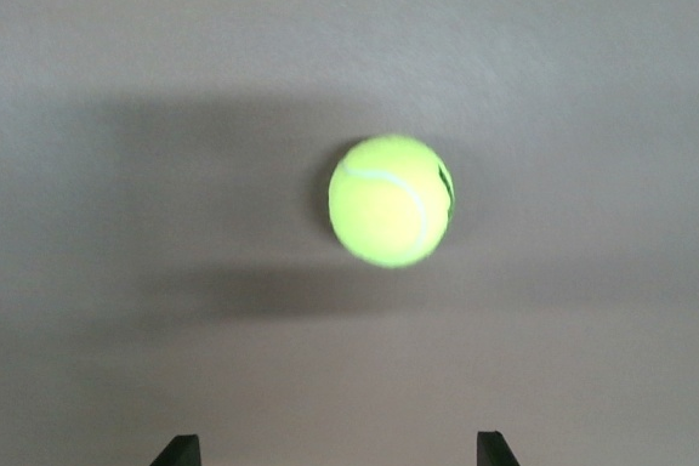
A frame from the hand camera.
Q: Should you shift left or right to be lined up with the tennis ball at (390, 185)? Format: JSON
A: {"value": "right"}
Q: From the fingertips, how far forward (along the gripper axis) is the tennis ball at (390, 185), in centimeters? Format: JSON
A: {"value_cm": 6.9}
